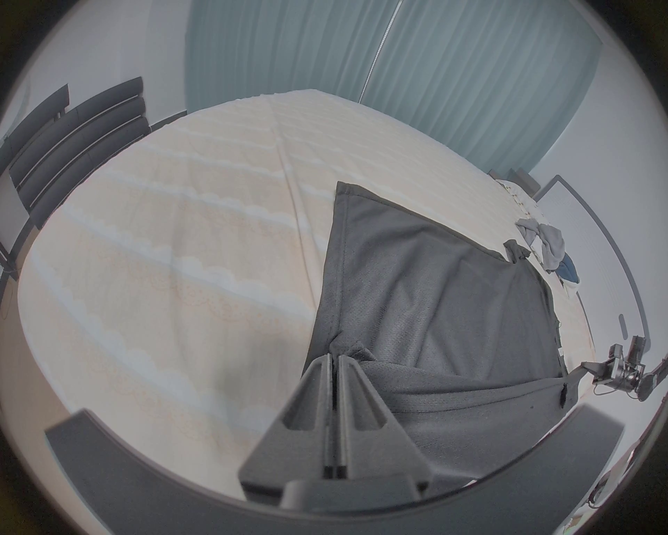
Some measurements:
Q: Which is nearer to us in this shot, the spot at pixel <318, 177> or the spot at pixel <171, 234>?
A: spot at pixel <171, 234>
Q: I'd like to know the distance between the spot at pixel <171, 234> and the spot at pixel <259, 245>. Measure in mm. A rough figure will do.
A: 83
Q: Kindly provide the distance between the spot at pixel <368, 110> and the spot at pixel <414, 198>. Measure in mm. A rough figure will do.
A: 852
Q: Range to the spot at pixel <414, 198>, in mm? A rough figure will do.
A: 279
